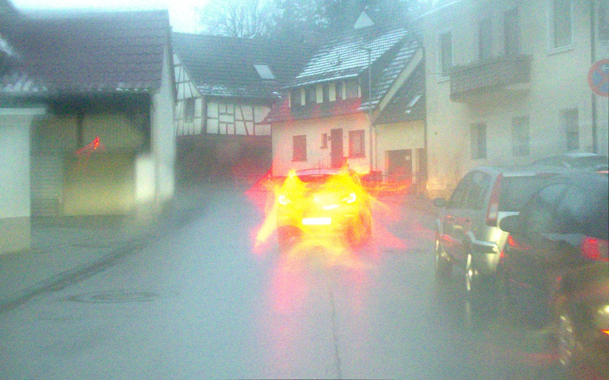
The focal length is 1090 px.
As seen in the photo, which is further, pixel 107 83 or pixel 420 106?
pixel 420 106

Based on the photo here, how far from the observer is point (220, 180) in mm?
61851

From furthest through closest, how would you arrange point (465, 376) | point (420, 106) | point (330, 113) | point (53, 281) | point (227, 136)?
1. point (227, 136)
2. point (330, 113)
3. point (420, 106)
4. point (53, 281)
5. point (465, 376)

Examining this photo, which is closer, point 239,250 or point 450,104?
point 239,250

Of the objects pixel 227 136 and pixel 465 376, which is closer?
pixel 465 376

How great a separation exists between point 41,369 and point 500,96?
1108 inches

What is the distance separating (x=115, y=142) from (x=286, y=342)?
863 inches

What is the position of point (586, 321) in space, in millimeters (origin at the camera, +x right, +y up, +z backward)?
(2014, -957, -7704)

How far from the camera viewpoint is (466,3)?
3718 centimetres

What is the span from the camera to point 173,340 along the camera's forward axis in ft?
31.5

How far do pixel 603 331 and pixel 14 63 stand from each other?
23997 millimetres

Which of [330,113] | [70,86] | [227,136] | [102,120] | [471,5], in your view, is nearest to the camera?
[70,86]

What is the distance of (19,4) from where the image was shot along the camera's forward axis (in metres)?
33.2

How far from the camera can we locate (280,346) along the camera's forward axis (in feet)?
30.2

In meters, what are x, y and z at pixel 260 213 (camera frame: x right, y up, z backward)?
(-0.76, -0.51, -19.91)

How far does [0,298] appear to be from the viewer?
510 inches

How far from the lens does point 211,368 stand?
830cm

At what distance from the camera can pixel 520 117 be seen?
3431 centimetres

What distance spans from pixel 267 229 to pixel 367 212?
6.05 feet

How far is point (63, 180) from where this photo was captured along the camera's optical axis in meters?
30.7

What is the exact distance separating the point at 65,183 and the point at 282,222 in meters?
12.6

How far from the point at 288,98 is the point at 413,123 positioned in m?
14.7

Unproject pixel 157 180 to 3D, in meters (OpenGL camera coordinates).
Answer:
(-3.74, 0.14, -28.04)
